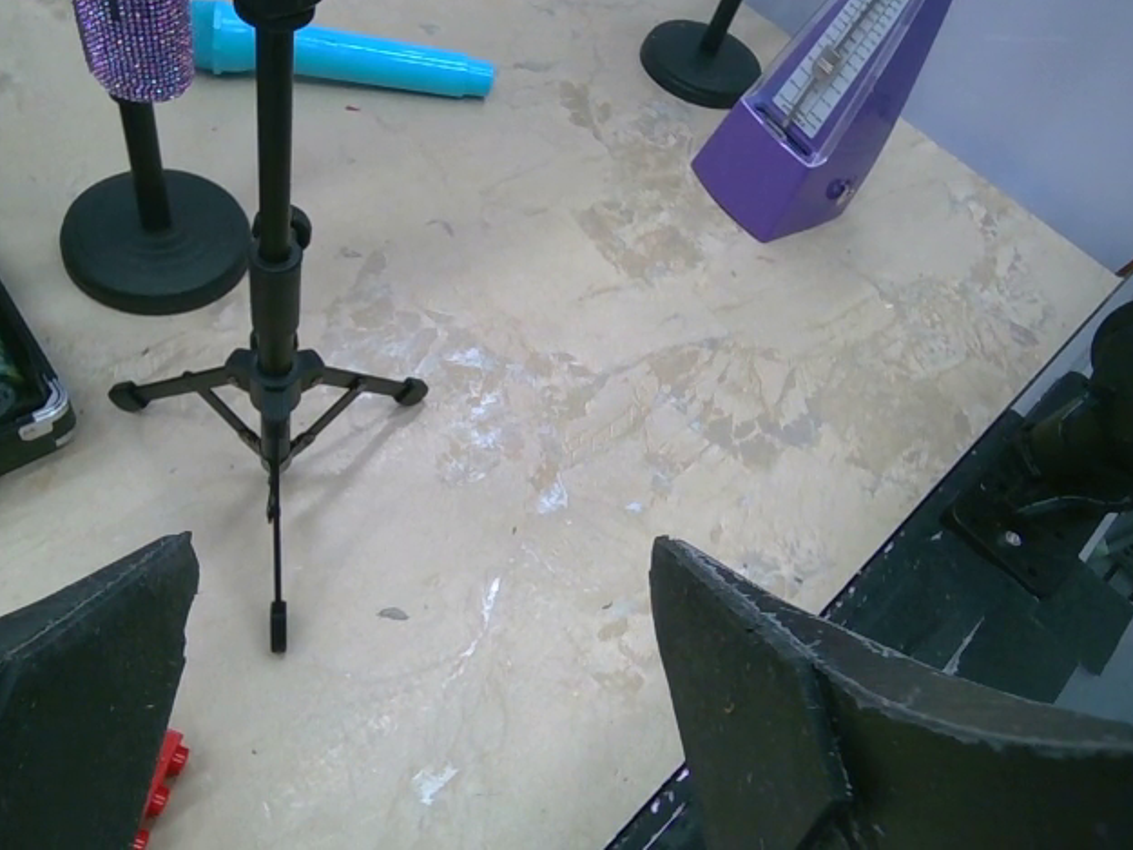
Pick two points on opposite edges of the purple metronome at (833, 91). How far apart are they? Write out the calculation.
Physical span ~ 9.9 cm
Edge pixels: (781, 51), (889, 134)
Span in the image = sqrt((889 - 781)**2 + (134 - 51)**2) = 136 px
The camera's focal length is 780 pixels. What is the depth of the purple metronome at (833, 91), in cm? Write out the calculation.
Distance from the camera = focal length * physical span / span in the image = 780 * 9.9 / 136 = 56.8 cm
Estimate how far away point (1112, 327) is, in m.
0.437
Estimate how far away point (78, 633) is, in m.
0.098
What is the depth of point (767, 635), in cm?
9.5
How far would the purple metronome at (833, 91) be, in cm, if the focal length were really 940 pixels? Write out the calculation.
Distance from the camera = focal length * physical span / span in the image = 940 * 9.9 / 136 = 68.4 cm
